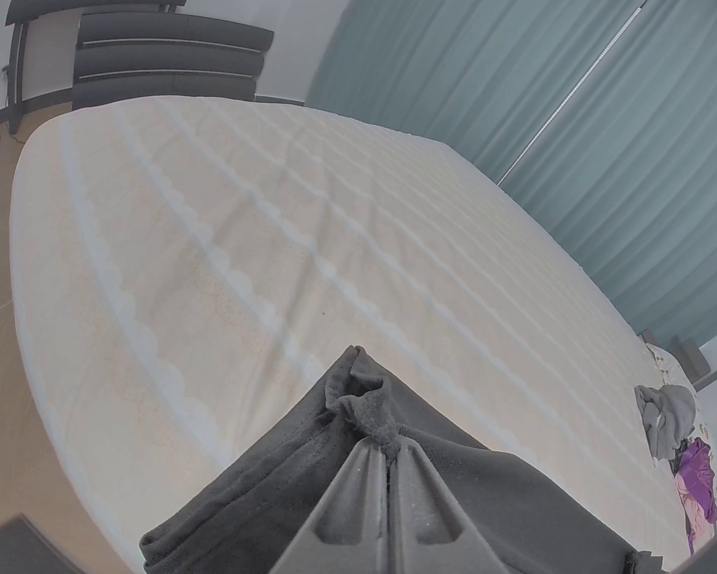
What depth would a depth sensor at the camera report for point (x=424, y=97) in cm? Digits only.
140.8
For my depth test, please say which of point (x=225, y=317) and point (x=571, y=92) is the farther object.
point (x=571, y=92)
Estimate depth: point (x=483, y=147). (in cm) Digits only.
132.1
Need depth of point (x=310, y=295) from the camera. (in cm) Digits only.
20.9
